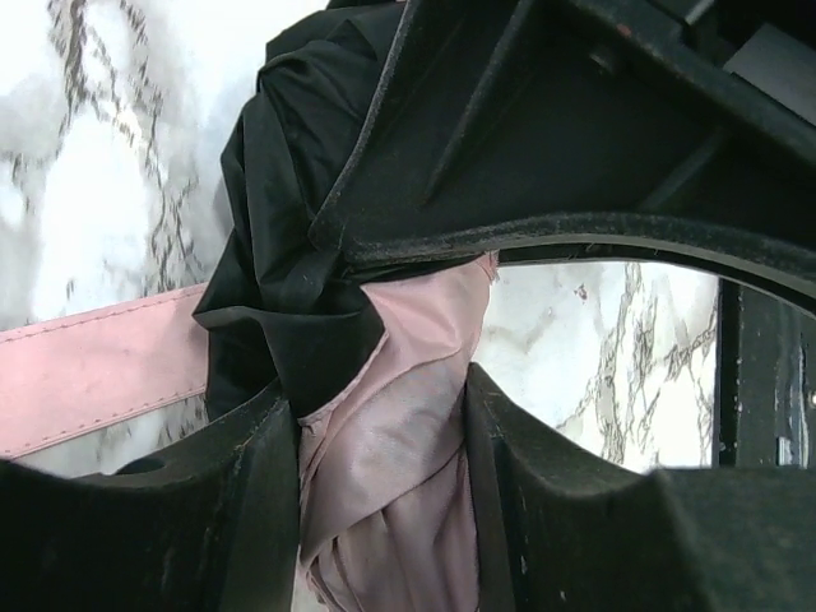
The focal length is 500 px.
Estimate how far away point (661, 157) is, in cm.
8.2
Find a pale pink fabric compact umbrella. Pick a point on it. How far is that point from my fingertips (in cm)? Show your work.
Where the fingertips would meet: at (389, 375), depth ≈ 14.9 cm
Pale pink fabric compact umbrella: at (421, 325), depth ≈ 11.9 cm
Ahead = object depth - fingertip depth = 11.9 - 14.9 = -3.0 cm
Right of the fingertips ≈ 0.9 cm
Down from the fingertips ≈ -1.5 cm
Total distance = sqrt(ahead^2 + right^2 + down^2) = sqrt((-3.0)^2 + 0.9^2 + (-1.5)^2) = 3.5 cm
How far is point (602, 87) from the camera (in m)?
0.09
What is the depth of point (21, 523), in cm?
4.0
